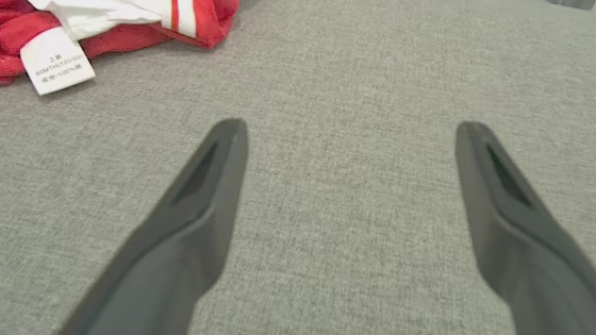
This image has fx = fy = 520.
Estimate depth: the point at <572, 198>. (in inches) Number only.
8.6

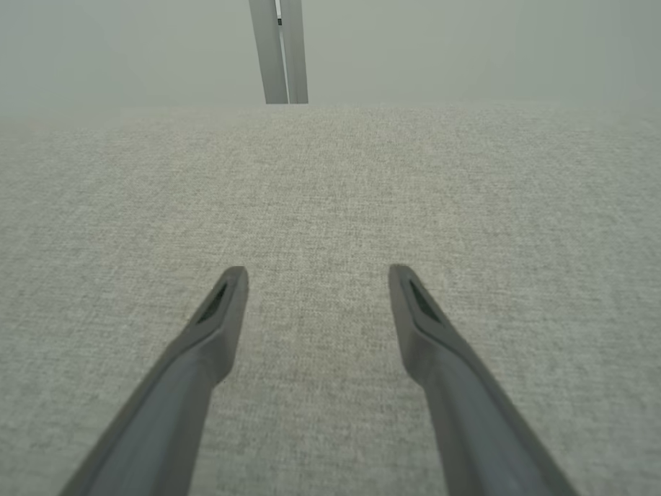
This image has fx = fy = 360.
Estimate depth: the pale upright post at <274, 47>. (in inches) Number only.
21.5

